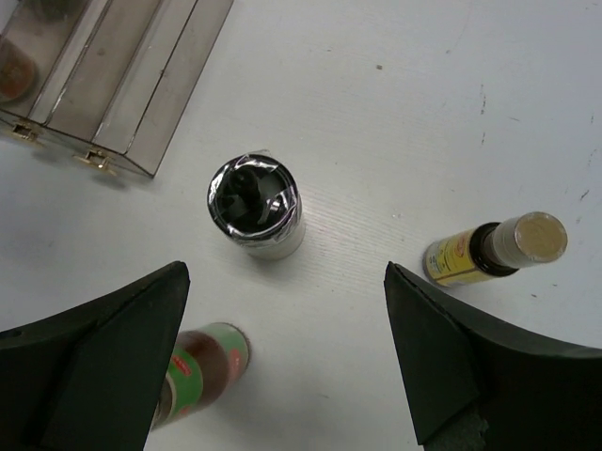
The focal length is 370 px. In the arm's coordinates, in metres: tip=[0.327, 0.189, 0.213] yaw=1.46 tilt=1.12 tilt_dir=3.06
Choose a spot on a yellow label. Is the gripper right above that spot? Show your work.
Yellow label: pixel (450, 267)
Where the gripper would land: (306, 297)
Gap right in the picture: about 0.111 m
Gap up in the picture: about 0.019 m
Picture right, in the arm's axes = (cos(yaw), sin(yaw)) = (cos(1.46), sin(1.46)) = (0.111, 0.994)
Picture up, in the arm's axes = (-sin(yaw), cos(yaw)) = (-0.994, 0.111)
Move = gap right * picture right + gap up * picture up = 0.111 * (0.111, 0.994) + 0.019 * (-0.994, 0.111) = (-0.007, 0.112) m
Goal = tip + move = (0.327, 0.189) + (-0.007, 0.112) = (0.320, 0.301) m
Length of the move = sqrt((-0.007)^2 + 0.112^2) = 0.112 m
Lined up (within 0.02 m)? 0.112 >= 0.02, so no
